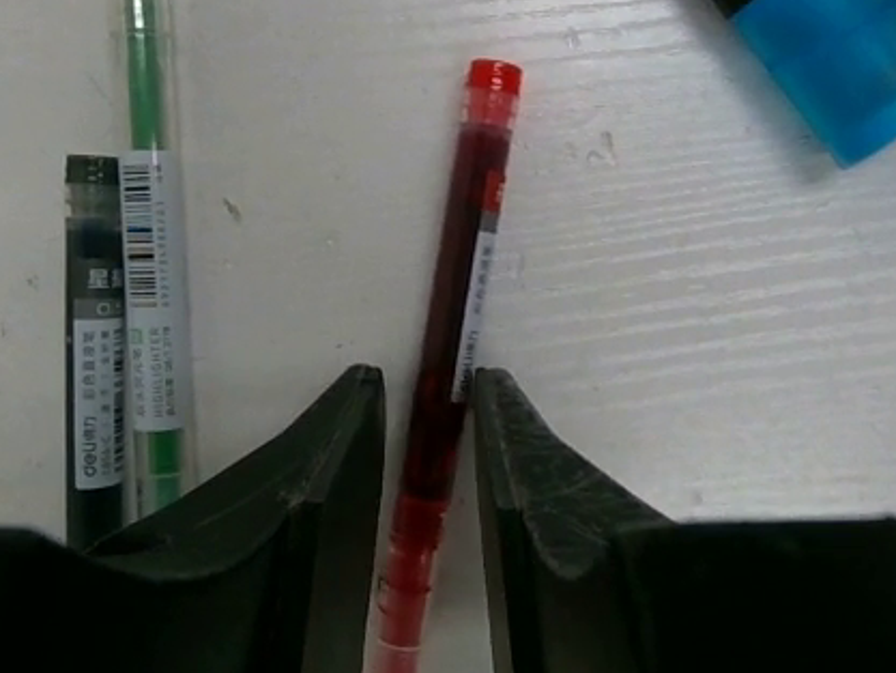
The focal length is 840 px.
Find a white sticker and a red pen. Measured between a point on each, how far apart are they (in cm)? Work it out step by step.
White sticker: pixel (99, 424), depth ≈ 14.9 cm
Red pen: pixel (495, 80), depth ≈ 14.6 cm
Offset in the image plane ≈ 9.3 cm
Depth offset = 14.9 − 14.6 = 0.3 cm
Total distance = √(offset in the image plane² + depth offset²) = √(9.3² + 0.3²) = 9.3 cm
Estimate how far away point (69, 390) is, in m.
0.149
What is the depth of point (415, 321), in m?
0.152
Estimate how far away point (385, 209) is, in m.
0.150
